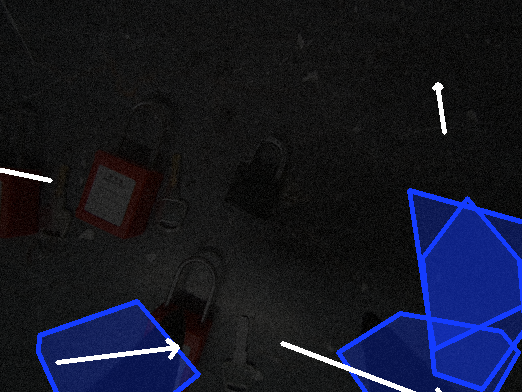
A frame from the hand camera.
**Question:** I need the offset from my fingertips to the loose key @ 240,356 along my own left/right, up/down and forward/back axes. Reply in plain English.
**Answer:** 2.1 cm to the left, 8.1 cm down and 3.2 cm forward, gripper frame.

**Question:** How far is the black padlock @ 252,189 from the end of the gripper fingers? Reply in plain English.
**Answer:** The black padlock @ 252,189 is 7.7 cm away.

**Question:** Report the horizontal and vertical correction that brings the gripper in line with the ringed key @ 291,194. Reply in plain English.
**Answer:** Go 1.5 cm to the right and 1.9 cm up.

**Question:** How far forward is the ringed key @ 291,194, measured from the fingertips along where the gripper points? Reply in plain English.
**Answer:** Around 7.7 cm to go.

